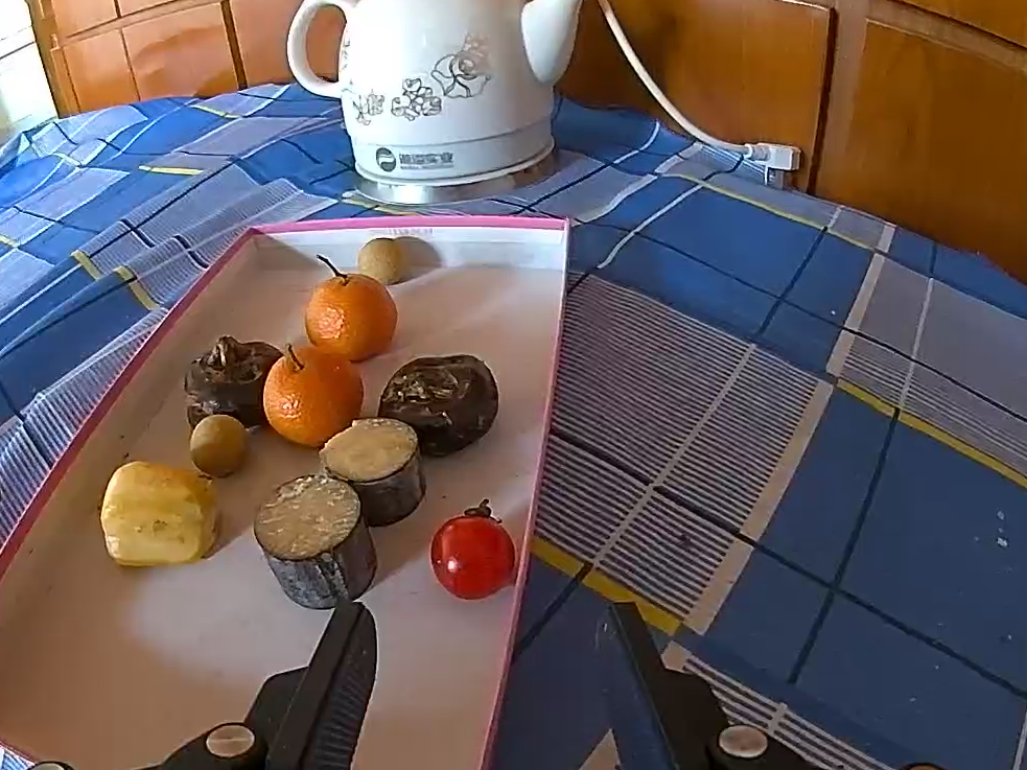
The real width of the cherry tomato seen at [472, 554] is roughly 2.5 cm.
